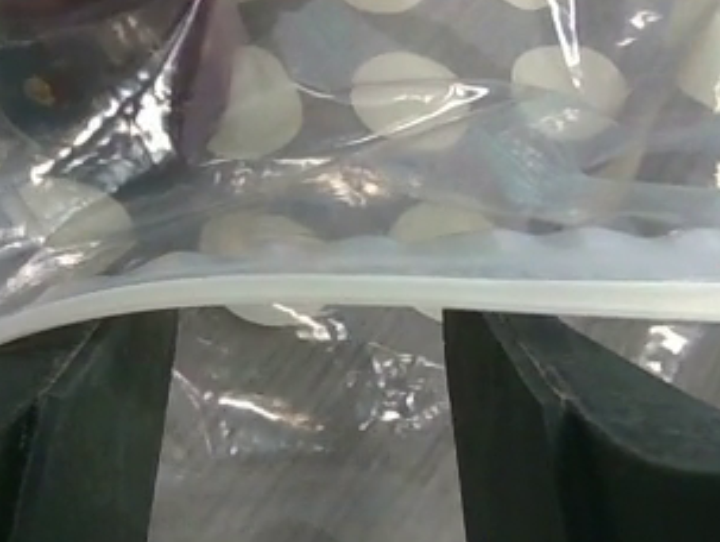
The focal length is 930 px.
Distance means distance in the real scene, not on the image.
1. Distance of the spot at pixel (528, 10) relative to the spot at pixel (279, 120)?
About 77 millimetres, straight-line.
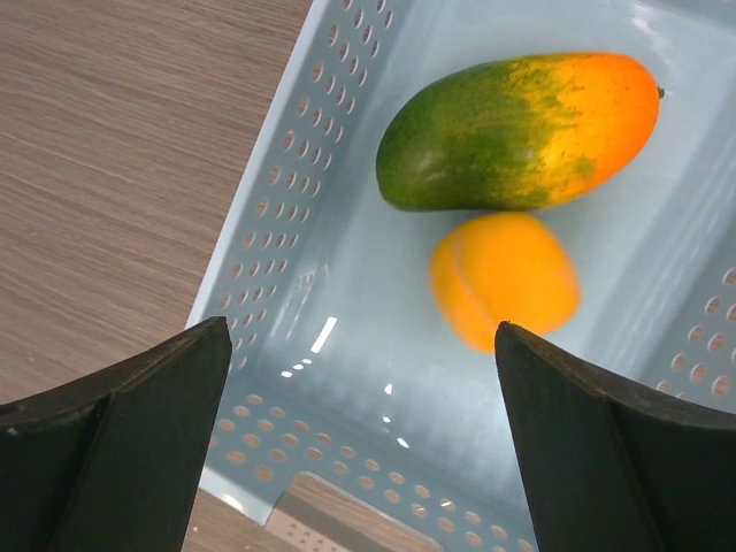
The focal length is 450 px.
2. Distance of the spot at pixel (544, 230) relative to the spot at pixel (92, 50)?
About 283 millimetres, straight-line.
